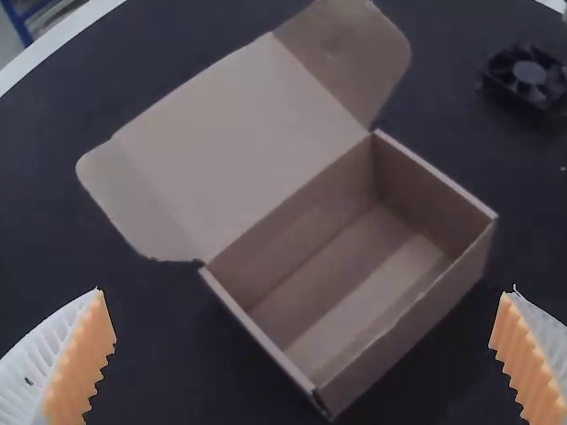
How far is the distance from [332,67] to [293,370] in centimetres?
23.6

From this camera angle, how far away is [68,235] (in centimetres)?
53.2

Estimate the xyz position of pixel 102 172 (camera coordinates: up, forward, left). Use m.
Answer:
(0.027, 0.314, 0.120)

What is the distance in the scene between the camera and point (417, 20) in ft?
2.044

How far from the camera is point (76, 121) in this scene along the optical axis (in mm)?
662

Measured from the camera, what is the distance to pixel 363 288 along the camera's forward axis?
0.415 m

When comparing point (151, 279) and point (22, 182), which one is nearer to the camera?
point (151, 279)

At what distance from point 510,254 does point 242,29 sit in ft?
1.621

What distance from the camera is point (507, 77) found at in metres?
0.501

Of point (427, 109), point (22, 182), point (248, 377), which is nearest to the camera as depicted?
point (248, 377)

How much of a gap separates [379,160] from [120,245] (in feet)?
0.913

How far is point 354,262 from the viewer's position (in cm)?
43.1

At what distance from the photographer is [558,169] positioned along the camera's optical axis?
1.438 ft

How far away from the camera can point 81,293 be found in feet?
1.575

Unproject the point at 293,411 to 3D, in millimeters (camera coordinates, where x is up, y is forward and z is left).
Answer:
(-155, 368, -7)

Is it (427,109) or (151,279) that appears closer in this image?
(151,279)

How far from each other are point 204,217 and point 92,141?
33.7 cm

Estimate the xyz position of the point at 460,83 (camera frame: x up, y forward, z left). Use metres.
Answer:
(0.149, 0.535, -0.202)

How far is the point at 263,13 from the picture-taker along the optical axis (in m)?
0.709

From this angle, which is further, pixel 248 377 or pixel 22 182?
pixel 22 182

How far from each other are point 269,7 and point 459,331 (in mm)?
556

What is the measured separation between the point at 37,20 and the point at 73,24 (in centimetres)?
260.8

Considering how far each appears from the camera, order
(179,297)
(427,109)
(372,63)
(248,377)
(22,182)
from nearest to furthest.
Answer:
1. (372,63)
2. (248,377)
3. (179,297)
4. (427,109)
5. (22,182)
